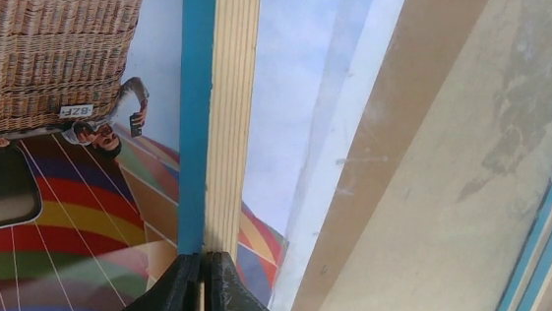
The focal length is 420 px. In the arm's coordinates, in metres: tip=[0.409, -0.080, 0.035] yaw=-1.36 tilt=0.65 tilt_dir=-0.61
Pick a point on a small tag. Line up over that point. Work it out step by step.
Small tag: pixel (71, 111)
Going straight down, the gripper lands at: (186, 242)
Offset right in the image: about -0.035 m
Offset up in the image: about 0.052 m
Image right, in the arm's axes = (cos(yaw), sin(yaw)) = (cos(-1.36), sin(-1.36)) = (0.209, -0.978)
Image up, in the arm's axes = (-sin(yaw), cos(yaw)) = (0.978, 0.209)
Move = offset right * image right + offset up * image up = -0.035 * (0.209, -0.978) + 0.052 * (0.978, 0.209) = (0.044, 0.045) m
Goal = tip + move = (0.409, -0.080) + (0.044, 0.045) = (0.453, -0.035) m
Length of the move = sqrt(0.044^2 + 0.045^2) = 0.063 m
Lined up already (within 0.02 m)? 0.063 >= 0.02, so no
